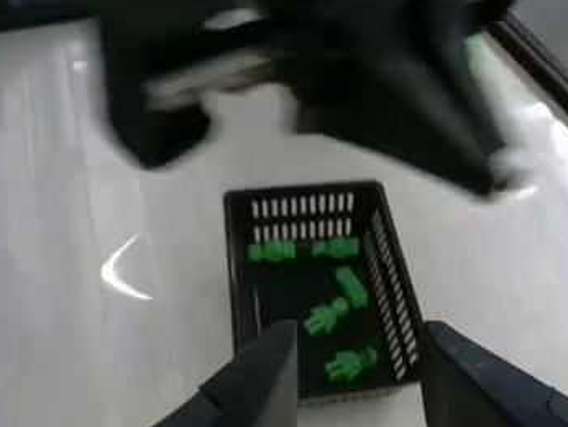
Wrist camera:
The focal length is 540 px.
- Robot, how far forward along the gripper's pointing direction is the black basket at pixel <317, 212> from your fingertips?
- The black basket at pixel <317, 212>: 28 cm.
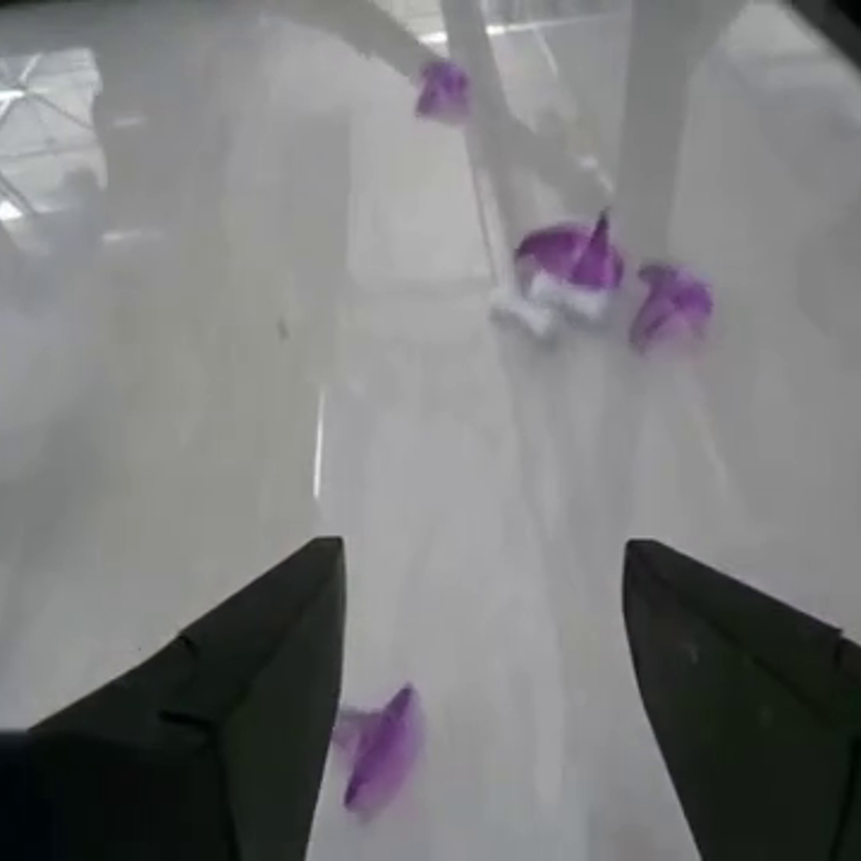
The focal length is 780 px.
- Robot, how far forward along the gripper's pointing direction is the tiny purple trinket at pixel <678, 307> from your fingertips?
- The tiny purple trinket at pixel <678, 307>: 12 cm.
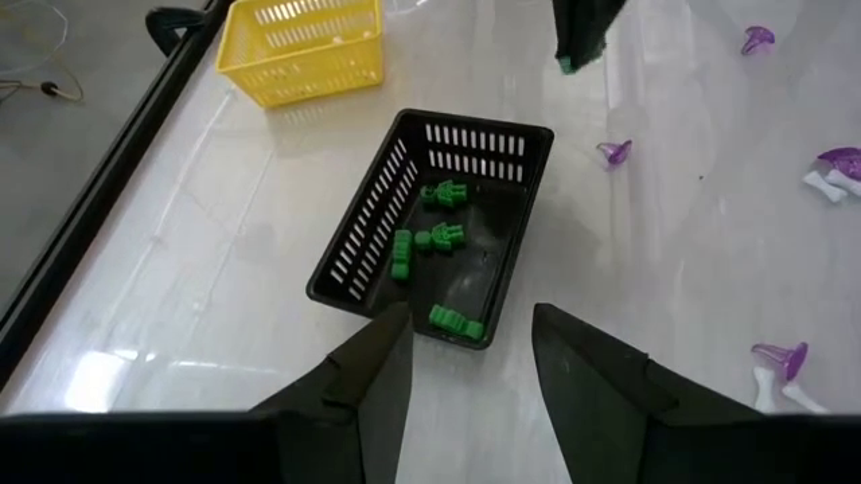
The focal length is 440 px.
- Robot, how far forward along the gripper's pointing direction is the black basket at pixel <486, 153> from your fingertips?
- The black basket at pixel <486, 153>: 22 cm.
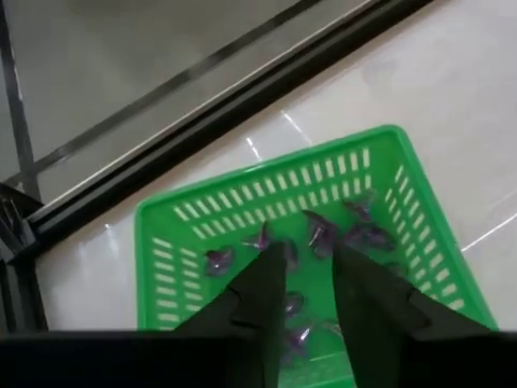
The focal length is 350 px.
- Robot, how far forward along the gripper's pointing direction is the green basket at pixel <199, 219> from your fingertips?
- The green basket at pixel <199, 219>: 10 cm.
